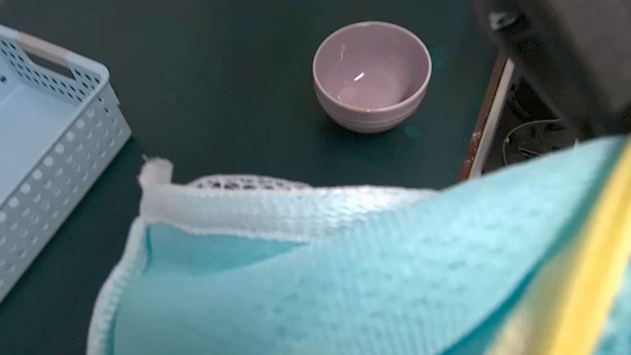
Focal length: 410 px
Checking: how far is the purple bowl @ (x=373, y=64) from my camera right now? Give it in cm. 44.4 cm.
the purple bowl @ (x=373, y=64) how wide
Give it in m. 0.113 m wide.
